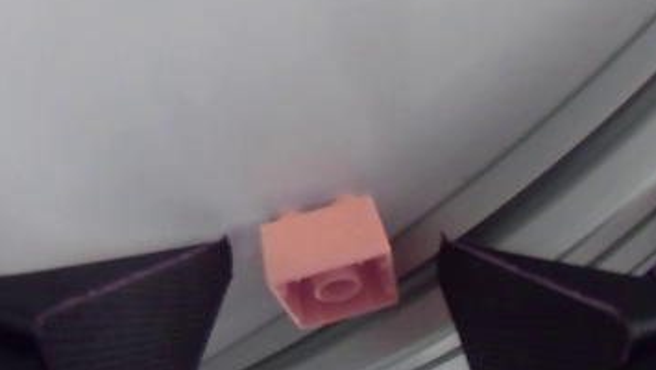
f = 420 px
What is the depth value of the salmon-pink duplo brick at pixel (329, 261)? In inches, please.
4.0
How far does the camera sit from the point at (303, 359)? In inches, please.
5.5
Find the distance between the point at (477, 237) and the camera. In inches, please.
4.3
